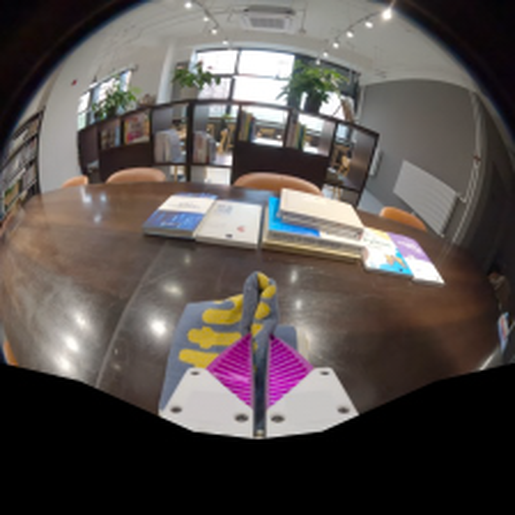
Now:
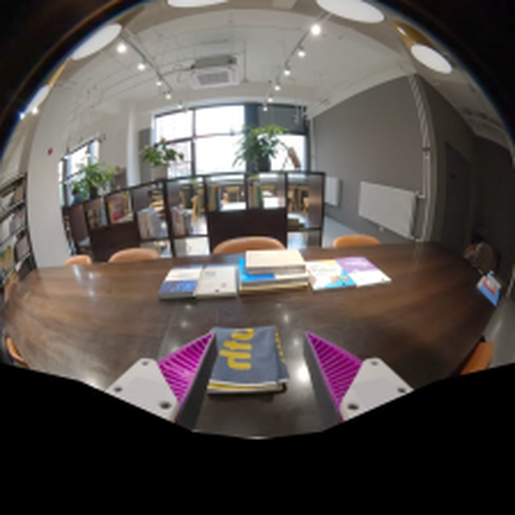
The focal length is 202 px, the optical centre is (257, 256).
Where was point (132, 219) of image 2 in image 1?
[148, 140]
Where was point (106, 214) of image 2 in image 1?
[121, 134]
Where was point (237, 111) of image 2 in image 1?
[287, 59]
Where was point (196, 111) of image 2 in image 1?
[242, 51]
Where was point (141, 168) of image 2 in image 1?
[173, 98]
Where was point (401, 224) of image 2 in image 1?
[435, 217]
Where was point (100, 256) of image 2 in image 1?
[107, 178]
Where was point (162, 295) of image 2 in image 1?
[148, 229]
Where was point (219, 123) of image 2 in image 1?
[265, 66]
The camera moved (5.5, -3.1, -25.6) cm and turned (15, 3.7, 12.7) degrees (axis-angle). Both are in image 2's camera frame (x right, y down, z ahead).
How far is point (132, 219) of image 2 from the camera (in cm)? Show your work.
In image 1: (148, 140)
Lens distortion: too large to triangulate
Depth ≈ 173.7 cm
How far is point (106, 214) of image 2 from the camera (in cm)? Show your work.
In image 1: (121, 134)
Lens distortion: too large to triangulate
Depth ≈ 165.0 cm
